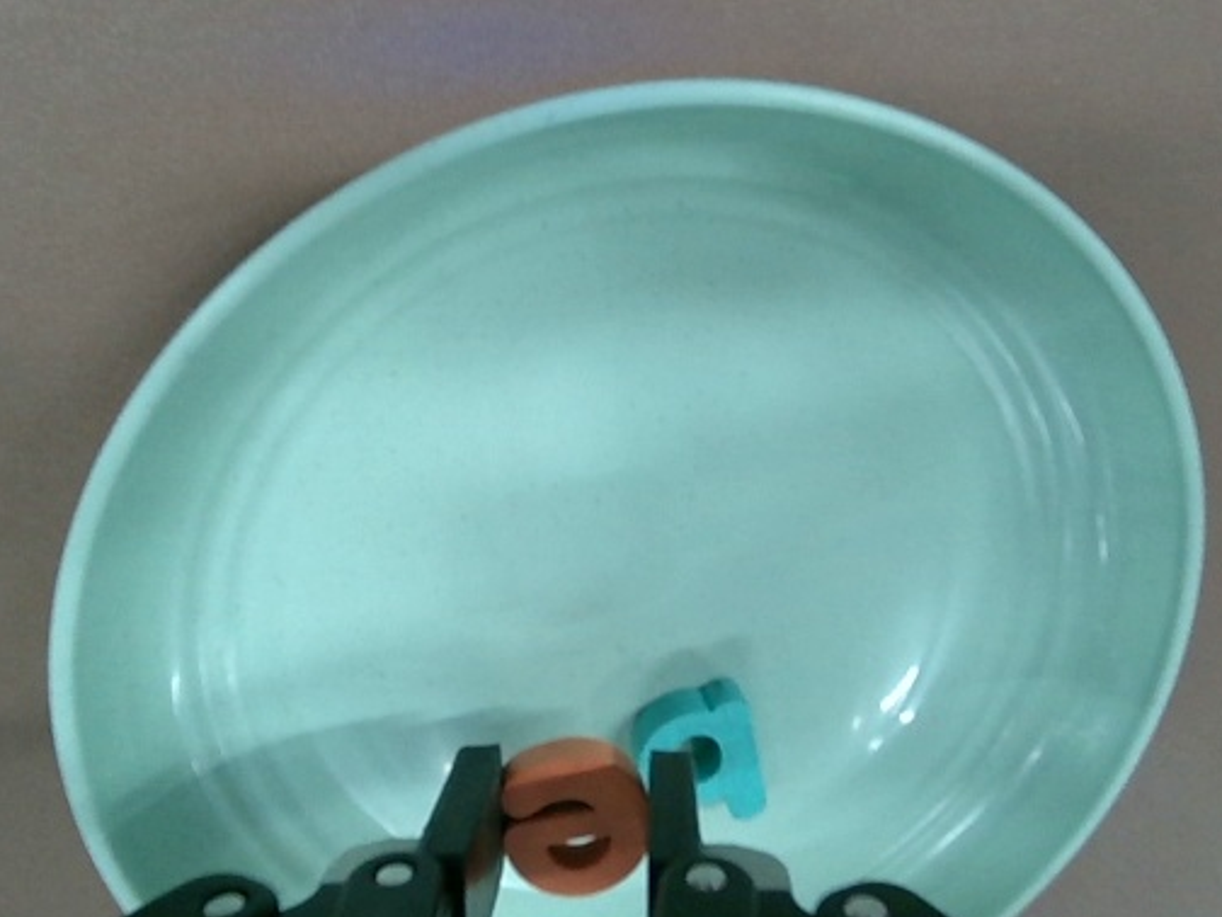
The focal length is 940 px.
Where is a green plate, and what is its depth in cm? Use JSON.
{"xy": [345, 488], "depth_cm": 15.5}
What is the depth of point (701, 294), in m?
0.158
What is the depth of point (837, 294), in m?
0.163
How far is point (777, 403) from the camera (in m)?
0.169
